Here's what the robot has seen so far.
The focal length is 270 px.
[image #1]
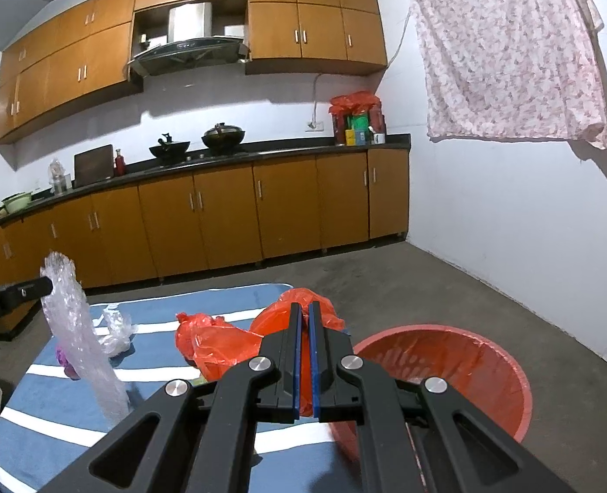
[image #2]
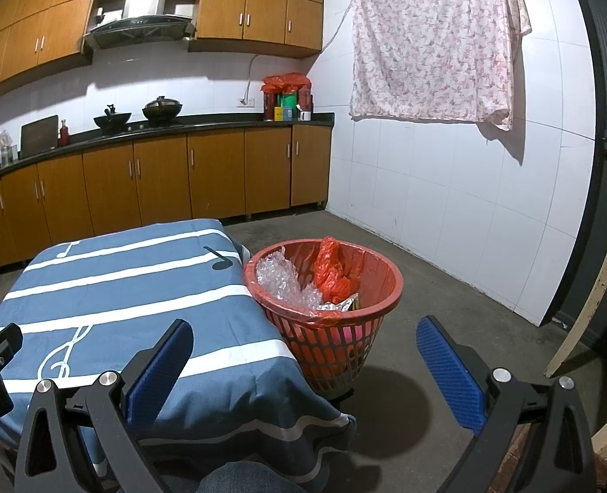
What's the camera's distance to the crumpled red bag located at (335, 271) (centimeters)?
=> 54 cm
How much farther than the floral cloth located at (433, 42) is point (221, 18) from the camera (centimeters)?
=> 35 cm
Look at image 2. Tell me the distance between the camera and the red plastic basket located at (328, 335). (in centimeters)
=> 38 cm
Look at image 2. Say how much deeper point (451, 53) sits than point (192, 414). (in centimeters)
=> 79 cm
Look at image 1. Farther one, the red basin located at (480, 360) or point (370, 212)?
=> Point (370, 212)
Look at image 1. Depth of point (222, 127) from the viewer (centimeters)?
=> 160 cm
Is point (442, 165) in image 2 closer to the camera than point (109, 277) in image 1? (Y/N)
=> Y
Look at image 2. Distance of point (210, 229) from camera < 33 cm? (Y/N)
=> N
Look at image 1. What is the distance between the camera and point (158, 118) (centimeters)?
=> 177 cm
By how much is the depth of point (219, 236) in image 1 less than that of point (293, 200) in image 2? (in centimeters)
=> 50 cm
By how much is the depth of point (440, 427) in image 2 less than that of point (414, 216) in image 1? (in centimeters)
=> 135 cm
